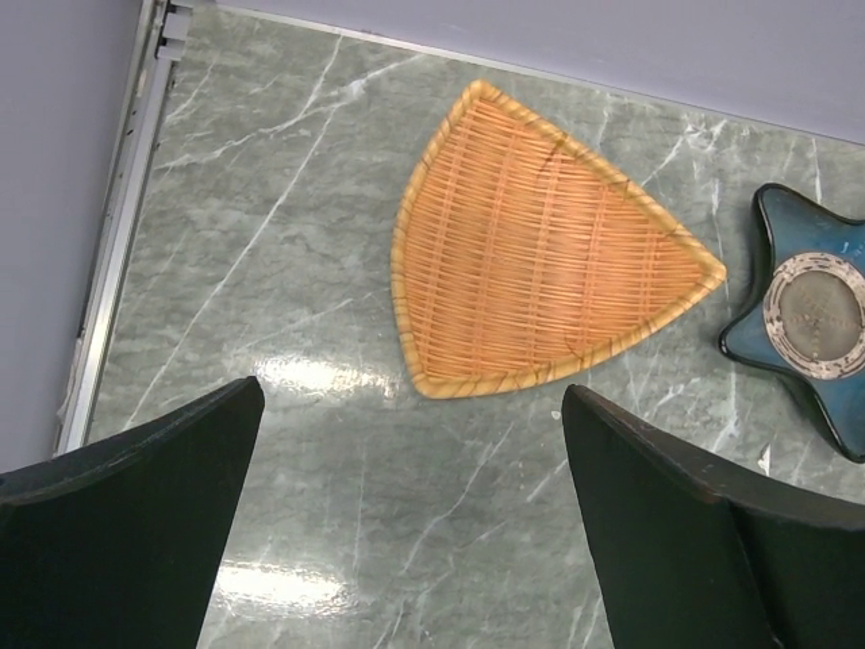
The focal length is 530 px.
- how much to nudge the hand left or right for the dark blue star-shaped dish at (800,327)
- right: 305 mm
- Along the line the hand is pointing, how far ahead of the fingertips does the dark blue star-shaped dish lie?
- 194 mm
